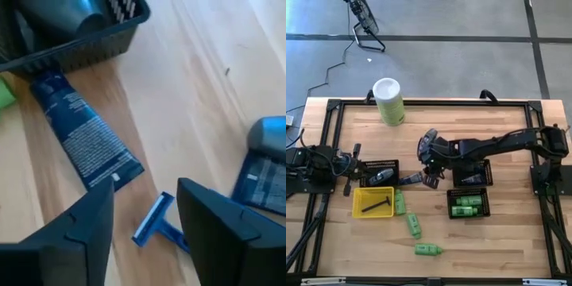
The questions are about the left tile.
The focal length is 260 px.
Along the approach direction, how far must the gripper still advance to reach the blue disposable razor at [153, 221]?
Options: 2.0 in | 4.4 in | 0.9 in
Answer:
2.0 in
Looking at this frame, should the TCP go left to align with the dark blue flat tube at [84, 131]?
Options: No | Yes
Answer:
Yes
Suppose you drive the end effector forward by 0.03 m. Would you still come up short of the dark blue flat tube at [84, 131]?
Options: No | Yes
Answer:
Yes
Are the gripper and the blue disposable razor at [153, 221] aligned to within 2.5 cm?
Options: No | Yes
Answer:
No
